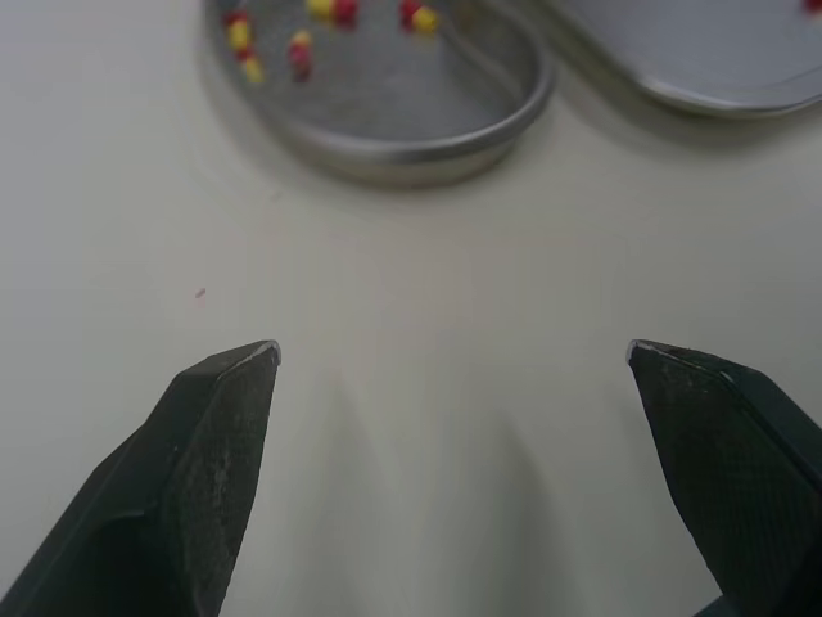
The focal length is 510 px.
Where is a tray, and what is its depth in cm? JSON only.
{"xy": [401, 108], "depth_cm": 19.5}
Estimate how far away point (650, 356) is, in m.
0.094
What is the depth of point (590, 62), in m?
0.210
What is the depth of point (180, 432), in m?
0.063
